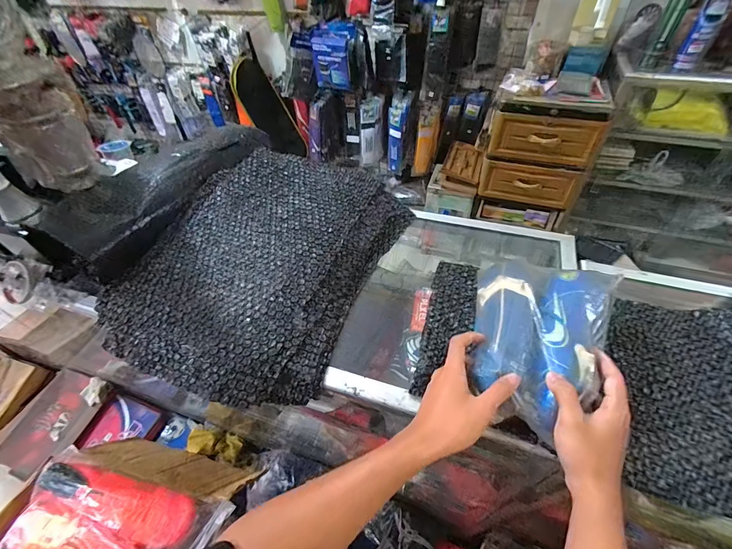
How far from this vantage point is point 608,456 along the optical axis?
35.0 cm

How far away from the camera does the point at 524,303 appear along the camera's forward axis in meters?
0.47

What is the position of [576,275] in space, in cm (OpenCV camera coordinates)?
(31.9, 0.1, 51.3)

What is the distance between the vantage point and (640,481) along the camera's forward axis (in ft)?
1.32

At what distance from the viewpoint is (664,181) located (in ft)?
5.00

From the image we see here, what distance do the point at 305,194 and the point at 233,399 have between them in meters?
0.41

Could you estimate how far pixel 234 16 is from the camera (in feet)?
5.81

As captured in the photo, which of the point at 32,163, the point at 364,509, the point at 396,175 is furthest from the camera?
the point at 396,175

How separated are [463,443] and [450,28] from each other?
1.80m

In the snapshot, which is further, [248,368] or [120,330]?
[120,330]

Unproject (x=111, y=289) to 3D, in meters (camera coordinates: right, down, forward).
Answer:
(-0.439, 0.026, 0.583)

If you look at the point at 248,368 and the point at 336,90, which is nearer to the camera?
the point at 248,368

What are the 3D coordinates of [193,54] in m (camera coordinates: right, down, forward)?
(-1.078, -1.375, 2.113)

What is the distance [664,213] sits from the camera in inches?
63.08

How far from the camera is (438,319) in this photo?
1.844 ft

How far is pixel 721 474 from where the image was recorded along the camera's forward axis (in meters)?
0.40

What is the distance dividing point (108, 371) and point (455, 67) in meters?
1.96

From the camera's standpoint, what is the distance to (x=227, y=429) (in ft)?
3.67

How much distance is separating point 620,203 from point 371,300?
5.146ft

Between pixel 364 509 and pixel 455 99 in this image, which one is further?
pixel 455 99

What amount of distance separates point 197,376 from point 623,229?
2.00 m

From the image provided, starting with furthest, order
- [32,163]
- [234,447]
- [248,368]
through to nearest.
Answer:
1. [234,447]
2. [32,163]
3. [248,368]

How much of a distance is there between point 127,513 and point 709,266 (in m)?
2.32
